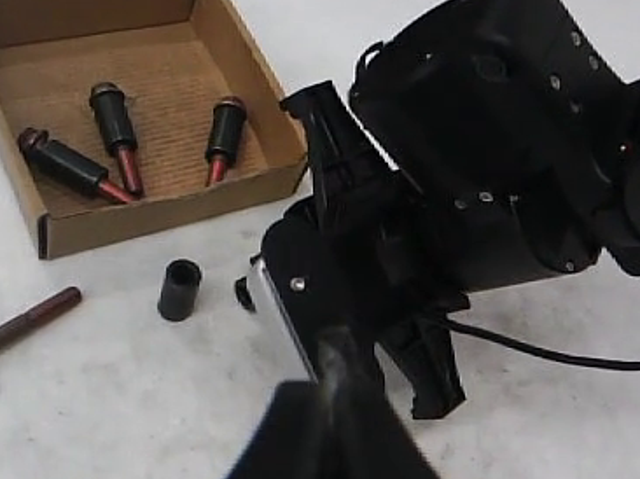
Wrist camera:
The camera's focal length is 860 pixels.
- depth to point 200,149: 51 centimetres.
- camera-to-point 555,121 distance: 27 centimetres.
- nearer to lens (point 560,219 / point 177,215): Point 560,219.
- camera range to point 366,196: 33 centimetres.
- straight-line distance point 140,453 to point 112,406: 3 centimetres.
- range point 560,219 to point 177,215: 22 centimetres.
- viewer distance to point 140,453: 40 centimetres.
